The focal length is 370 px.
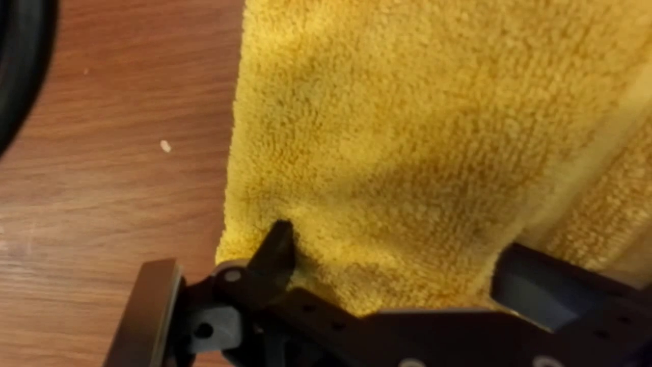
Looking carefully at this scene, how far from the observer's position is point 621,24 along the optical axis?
10.5cm

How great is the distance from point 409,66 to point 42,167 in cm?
17.4

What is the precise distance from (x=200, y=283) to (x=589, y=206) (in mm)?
122

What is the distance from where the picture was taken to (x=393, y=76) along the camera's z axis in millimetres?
125

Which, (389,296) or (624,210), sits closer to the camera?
(624,210)

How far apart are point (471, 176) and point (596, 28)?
5.4 centimetres

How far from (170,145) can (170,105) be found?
0.055ft

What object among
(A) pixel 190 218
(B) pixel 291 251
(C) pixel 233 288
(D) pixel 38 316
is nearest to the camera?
(C) pixel 233 288

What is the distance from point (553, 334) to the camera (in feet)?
0.26

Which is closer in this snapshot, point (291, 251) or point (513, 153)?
point (513, 153)

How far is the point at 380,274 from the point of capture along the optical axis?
142mm

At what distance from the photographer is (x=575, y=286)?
0.320 feet

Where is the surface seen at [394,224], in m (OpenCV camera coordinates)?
(0.024, 0.014, 0.135)

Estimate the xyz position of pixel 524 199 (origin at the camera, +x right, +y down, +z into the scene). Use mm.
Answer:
(65, 5, 124)

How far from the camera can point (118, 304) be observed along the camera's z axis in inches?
7.46

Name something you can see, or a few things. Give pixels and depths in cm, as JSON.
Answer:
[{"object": "small white crumb", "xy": [166, 146], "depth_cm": 15.7}]

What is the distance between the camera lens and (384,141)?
0.13m

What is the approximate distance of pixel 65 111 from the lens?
16.5 cm
